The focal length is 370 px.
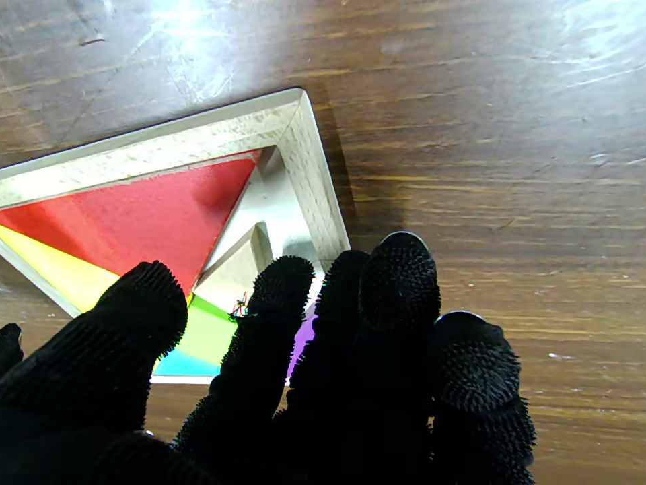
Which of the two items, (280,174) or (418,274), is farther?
(280,174)

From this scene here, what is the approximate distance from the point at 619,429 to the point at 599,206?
0.577ft

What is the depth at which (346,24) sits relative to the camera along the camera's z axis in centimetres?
9.3

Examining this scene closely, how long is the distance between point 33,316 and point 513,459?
0.26 metres

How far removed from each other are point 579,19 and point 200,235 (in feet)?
0.41

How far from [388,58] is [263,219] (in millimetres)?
63

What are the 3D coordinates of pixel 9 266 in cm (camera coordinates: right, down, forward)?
(-16.8, 1.3, 18.1)

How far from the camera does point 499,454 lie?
7.7 cm

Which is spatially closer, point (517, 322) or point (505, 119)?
point (505, 119)

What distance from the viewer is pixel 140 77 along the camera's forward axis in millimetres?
106

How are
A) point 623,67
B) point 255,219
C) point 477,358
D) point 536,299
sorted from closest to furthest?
point 477,358 → point 623,67 → point 255,219 → point 536,299

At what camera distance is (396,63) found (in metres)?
0.10

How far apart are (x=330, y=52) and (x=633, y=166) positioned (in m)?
0.09

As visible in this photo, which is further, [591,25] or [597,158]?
[597,158]

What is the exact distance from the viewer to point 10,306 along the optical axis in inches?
8.25

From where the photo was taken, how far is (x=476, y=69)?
0.323ft

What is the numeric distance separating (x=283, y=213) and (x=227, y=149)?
0.03 m

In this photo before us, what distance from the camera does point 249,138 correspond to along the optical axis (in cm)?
10.7

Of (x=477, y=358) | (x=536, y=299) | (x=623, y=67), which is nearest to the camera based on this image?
(x=477, y=358)

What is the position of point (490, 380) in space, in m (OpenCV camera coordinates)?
(0.033, 0.028, 0.075)

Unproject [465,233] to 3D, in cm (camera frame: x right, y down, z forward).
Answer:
(5.0, -0.3, 13.5)

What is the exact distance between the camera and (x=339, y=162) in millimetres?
120

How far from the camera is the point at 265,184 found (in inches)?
4.69
